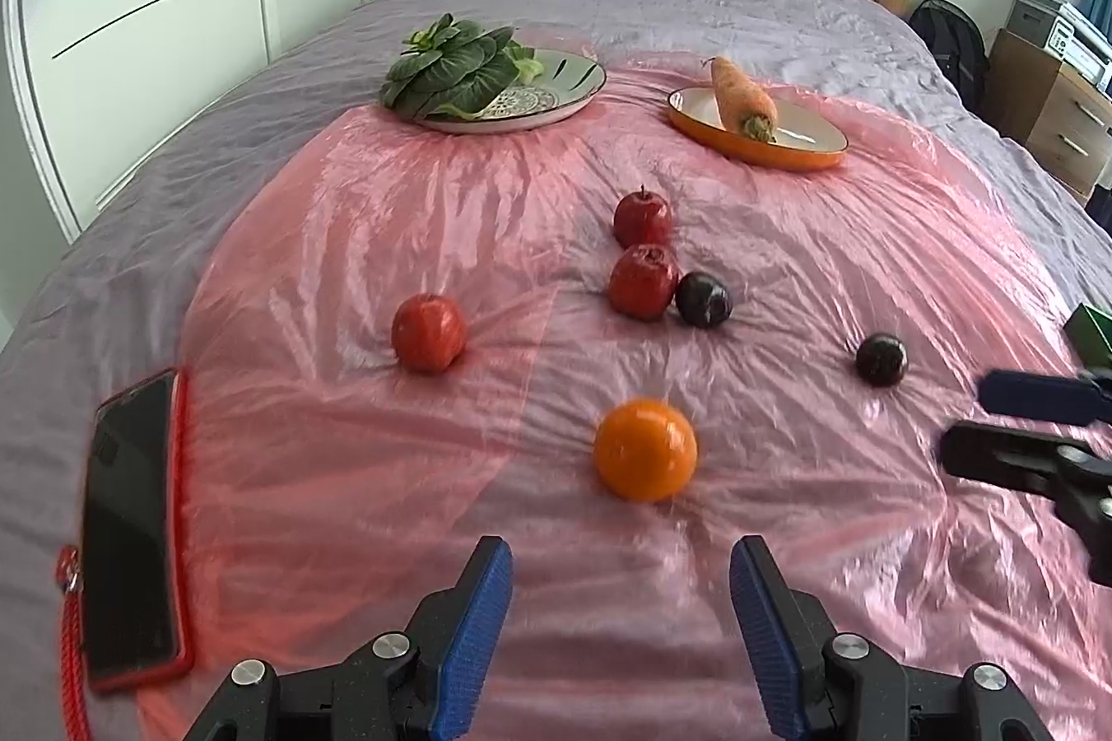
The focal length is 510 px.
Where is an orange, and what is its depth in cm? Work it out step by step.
Pixel: (644, 450)
Opposite edges: (645, 398), (645, 502)
Size in pixels = 502 - 398 = 104 px
True size ~ 3.7 cm
Depth = focal length * true size / size in pixels = 510 * 3.7 / 104 = 18.1 cm
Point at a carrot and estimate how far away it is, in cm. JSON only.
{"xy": [748, 112], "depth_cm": 35.1}
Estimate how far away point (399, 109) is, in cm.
32.6
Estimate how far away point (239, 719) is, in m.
0.050
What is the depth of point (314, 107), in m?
0.351
